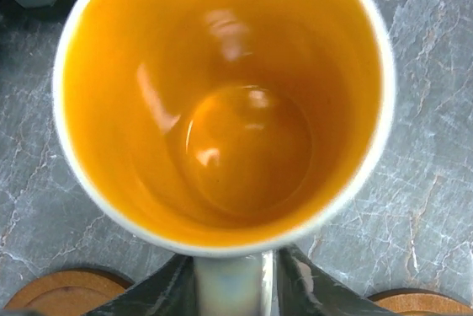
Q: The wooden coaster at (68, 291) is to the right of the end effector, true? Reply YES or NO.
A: NO
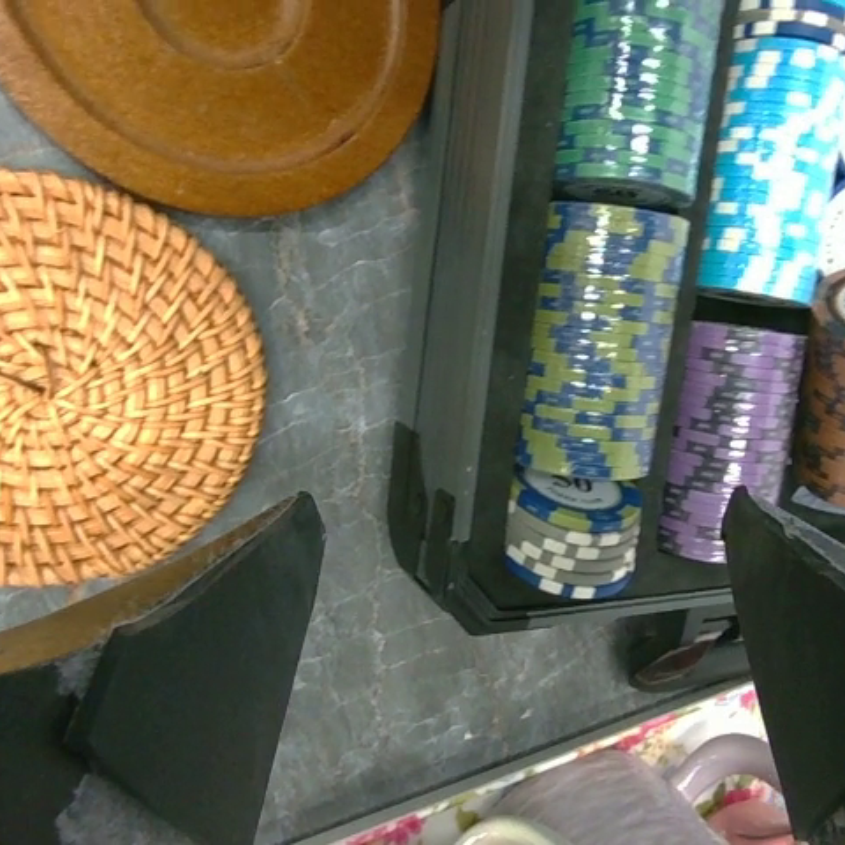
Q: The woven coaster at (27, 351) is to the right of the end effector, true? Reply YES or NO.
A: NO
